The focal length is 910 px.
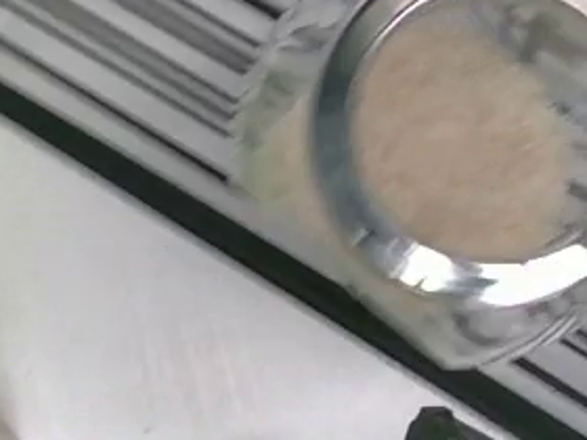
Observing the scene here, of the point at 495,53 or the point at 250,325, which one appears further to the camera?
the point at 250,325

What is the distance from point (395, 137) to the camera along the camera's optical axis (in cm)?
18.8

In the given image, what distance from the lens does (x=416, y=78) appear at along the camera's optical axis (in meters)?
0.19

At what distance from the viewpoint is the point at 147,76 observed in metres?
0.43

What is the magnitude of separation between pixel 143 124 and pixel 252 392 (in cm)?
13.6

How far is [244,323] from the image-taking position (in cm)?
42.5

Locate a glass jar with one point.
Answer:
(468, 122)

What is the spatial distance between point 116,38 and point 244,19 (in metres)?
0.06

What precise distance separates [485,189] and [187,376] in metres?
0.27

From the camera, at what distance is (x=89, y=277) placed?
0.43 meters

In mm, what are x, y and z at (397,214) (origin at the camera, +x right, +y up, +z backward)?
(20, 1, -187)

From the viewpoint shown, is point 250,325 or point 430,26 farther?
point 250,325

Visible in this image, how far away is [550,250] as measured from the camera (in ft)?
0.61

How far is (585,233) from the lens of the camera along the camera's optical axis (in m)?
0.18

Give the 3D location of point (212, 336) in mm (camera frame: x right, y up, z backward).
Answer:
(-39, -55, -425)

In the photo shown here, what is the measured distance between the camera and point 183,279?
42.6 centimetres

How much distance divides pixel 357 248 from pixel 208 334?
9.73 inches
